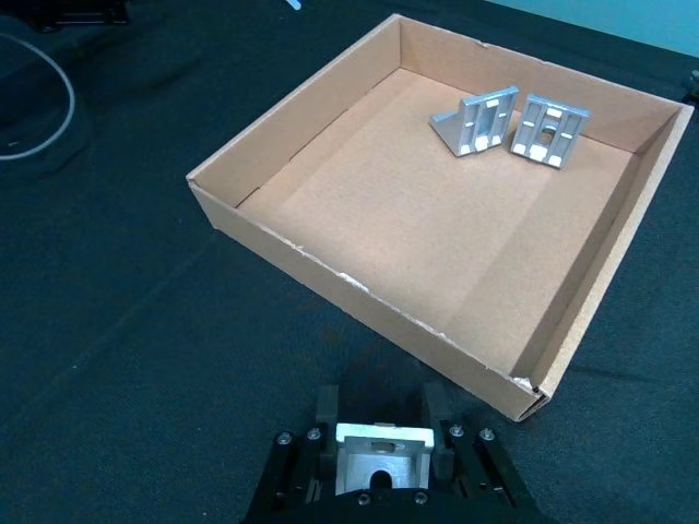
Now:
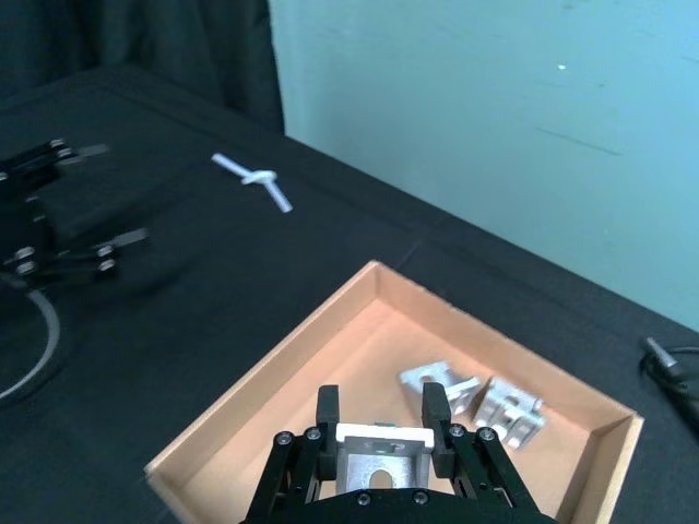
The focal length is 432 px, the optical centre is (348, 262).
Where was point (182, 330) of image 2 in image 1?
[202, 108]
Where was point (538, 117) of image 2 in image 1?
out of view
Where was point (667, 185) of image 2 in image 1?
out of view
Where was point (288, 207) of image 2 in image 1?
[298, 5]
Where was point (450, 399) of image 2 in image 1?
[489, 106]
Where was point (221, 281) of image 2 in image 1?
[236, 68]
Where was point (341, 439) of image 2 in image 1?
on the gripper
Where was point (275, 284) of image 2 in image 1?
[293, 66]
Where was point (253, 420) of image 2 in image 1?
[286, 167]
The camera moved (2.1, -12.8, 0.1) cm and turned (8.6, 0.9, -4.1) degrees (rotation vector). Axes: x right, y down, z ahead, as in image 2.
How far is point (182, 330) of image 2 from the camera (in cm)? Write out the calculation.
Match in image 1: (202, 108)
Lens distortion: small
With the camera's turn undone = (202, 108) rotated by (-8.6, -0.9, 4.1) degrees = (209, 168)
Shift in y = 168 - 330 = -162 px
Pixels from centre = 168 - 262 = -94 px
Depth = (focal length · move down - pixels from centre · move ahead) / shift = (432 · (-12.8) - (-94) · 0.1) / (-162) = (-5529.6 - (-9.4)) / (-162) = -5520.2 / (-162) = 34.1 cm
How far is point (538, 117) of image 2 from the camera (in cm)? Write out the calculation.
Match in image 1: out of view, so can't triangulate
Estimated depth ≈ 60.8 cm
